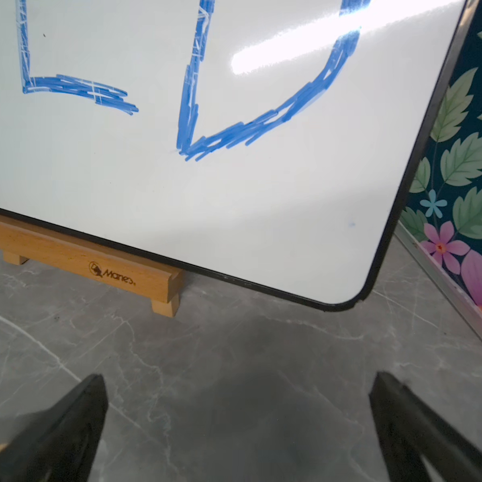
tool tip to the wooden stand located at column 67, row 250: 16.5 centimetres
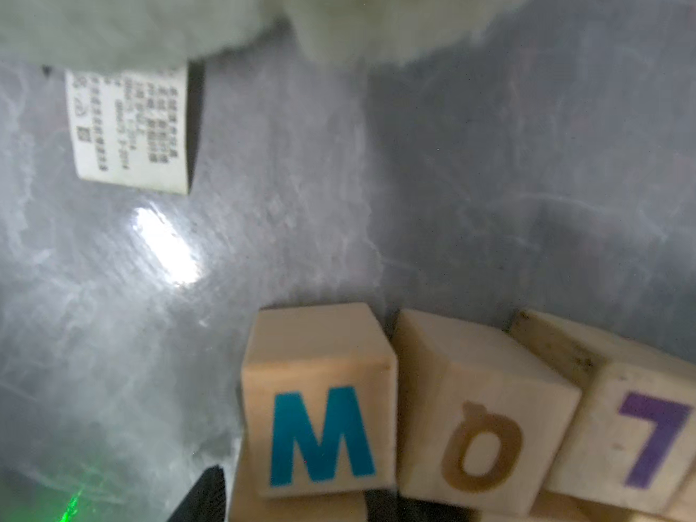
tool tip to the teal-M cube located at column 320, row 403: 4.1 centimetres
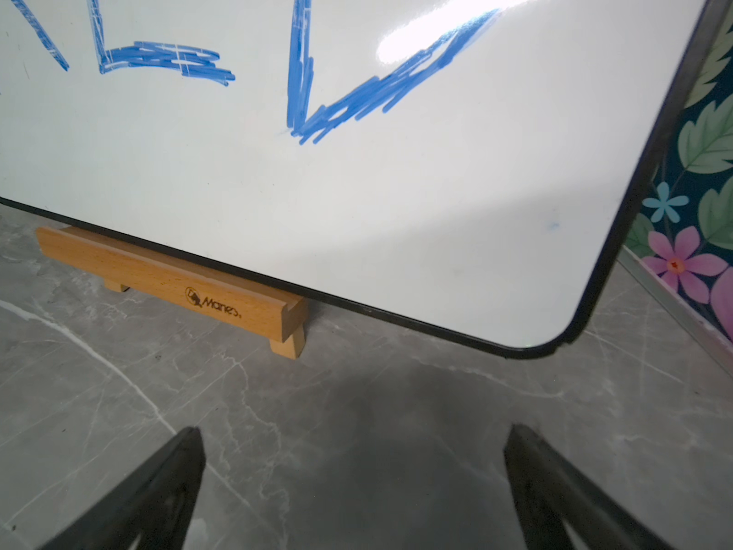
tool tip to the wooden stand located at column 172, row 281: 13.5 centimetres
